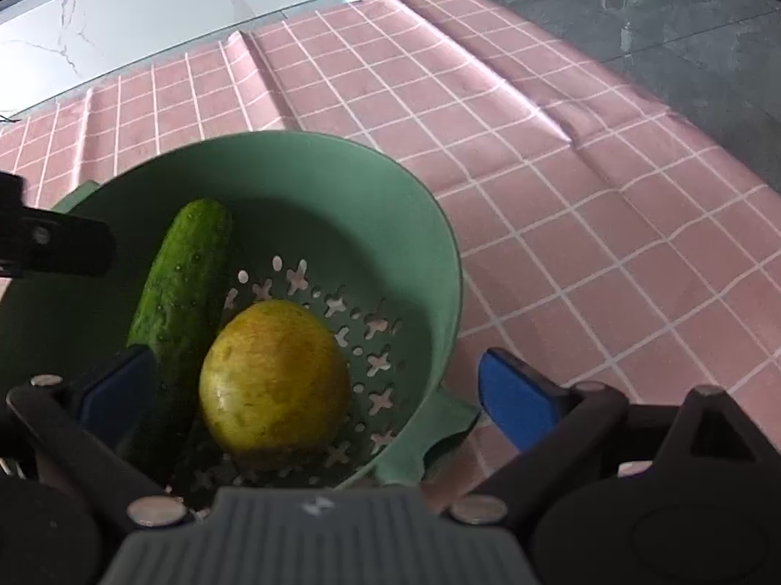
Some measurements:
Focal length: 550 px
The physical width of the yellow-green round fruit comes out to 57 mm.
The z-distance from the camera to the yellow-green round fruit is 190 mm.
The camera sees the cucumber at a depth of 229 mm.
